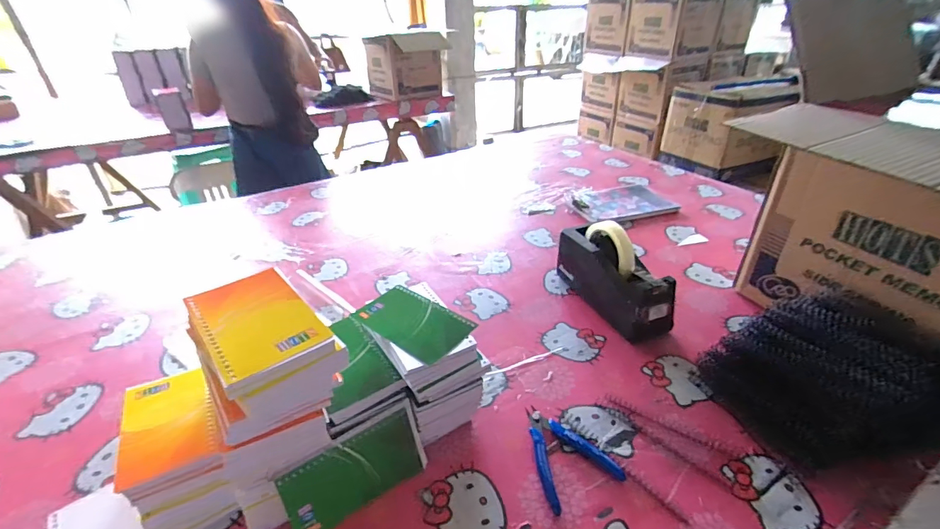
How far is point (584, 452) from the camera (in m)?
0.46
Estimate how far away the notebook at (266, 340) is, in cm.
36.0
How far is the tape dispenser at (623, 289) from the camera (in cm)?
66.1
